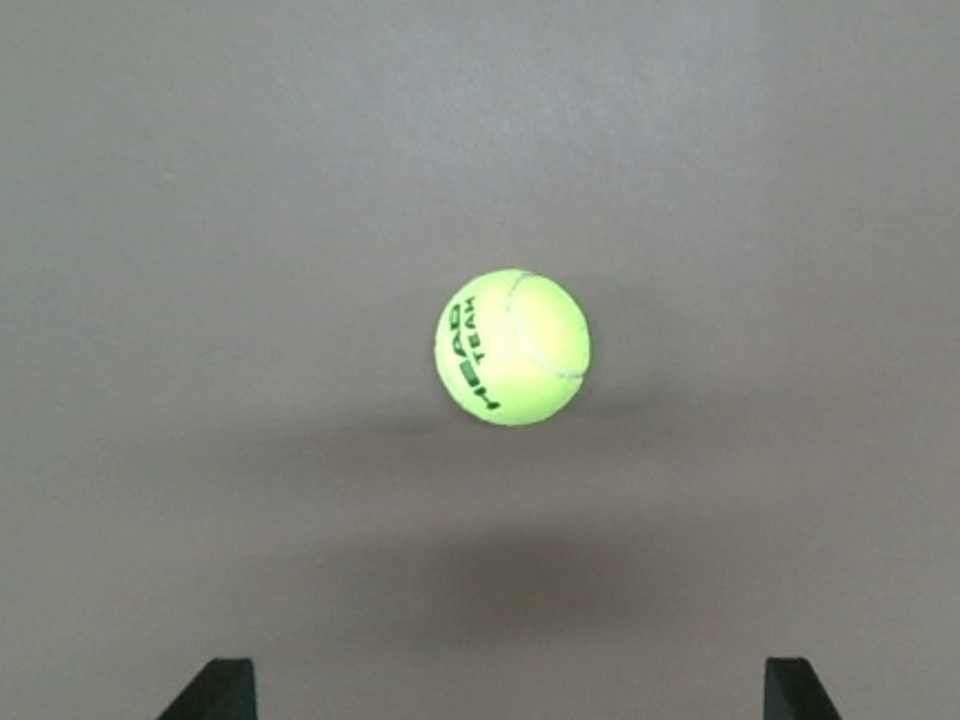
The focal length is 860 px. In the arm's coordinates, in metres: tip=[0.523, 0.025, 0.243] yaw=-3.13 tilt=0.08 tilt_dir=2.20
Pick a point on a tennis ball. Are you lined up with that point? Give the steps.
Tennis ball: pixel (512, 336)
Going straight down, the gripper lands at: (519, 425)
Offset right in the image ~ -0.003 m
Offset up in the image ~ 0.039 m
Image right, in the arm's axes = (cos(yaw), sin(yaw)) = (cos(-3.13), sin(-3.13)) = (-1.000, -0.012)
Image up, in the arm's axes = (-sin(yaw), cos(yaw)) = (0.012, -1.000)
Move = offset right * image right + offset up * image up = -0.003 * (-1.000, -0.012) + 0.039 * (0.012, -1.000) = (0.003, -0.039) m
New position = tip + move = (0.523, 0.025) + (0.003, -0.039) = (0.526, -0.014) m
Length of the move = sqrt(0.003**2 + (-0.039)**2) = 0.039 m
Lined up (within 0.02 m)? 0.039 >= 0.02, so no
